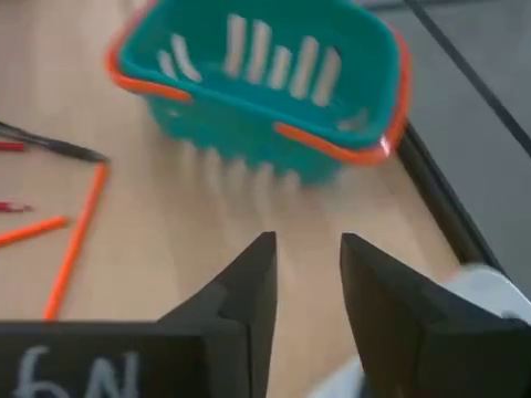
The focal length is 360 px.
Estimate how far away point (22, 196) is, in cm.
30.7
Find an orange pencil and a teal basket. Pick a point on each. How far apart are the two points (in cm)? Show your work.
Orange pencil: at (33, 230), depth ≈ 29.1 cm
Teal basket: at (269, 77), depth ≈ 39.9 cm
Difference across the image ≈ 24.8 cm
Depth difference = 39.9 − 29.1 = 10.8 cm
Distance = √(difference across the image² + depth difference²) = √(24.8² + 10.8²) = 27.0 cm
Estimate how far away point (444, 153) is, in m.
1.424
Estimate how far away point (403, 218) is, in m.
0.336
